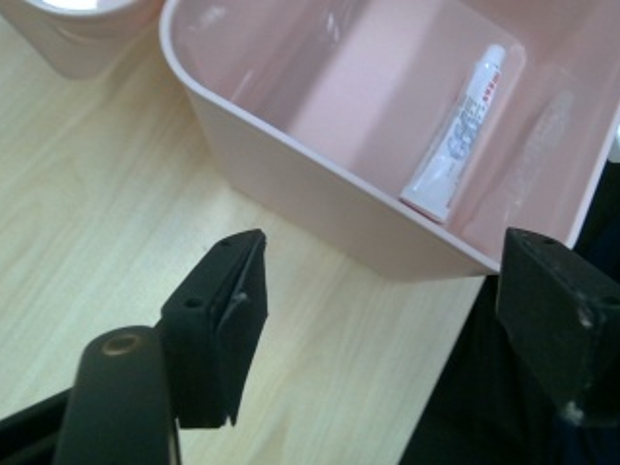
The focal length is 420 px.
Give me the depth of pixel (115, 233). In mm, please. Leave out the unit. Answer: 246
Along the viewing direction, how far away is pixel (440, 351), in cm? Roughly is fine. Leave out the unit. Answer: 26
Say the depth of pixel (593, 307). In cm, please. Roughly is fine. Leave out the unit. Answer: 7
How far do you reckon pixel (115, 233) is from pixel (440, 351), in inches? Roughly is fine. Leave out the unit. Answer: 8
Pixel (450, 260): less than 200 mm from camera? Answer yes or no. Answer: Yes.
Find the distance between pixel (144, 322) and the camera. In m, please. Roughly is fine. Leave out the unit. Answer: 0.24
